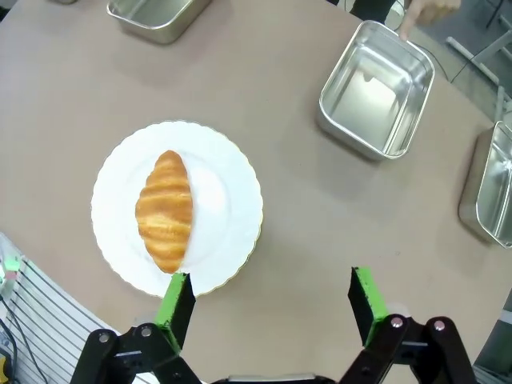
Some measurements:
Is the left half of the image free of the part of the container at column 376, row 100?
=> yes
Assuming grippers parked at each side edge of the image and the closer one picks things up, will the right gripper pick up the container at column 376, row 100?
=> yes
